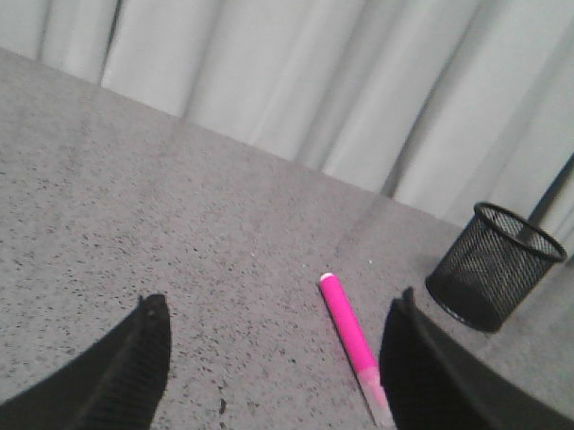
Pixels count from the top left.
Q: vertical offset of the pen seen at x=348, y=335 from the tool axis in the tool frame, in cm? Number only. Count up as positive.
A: -13.9
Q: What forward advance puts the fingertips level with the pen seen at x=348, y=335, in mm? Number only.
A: 180
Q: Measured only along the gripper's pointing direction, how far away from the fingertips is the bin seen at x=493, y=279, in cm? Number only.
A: 26.1
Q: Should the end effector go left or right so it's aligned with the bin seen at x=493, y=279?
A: right
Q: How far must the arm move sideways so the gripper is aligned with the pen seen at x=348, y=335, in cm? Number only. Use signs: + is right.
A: 5.2
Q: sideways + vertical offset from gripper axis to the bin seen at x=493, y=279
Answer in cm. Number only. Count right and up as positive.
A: (19.1, -14.1)
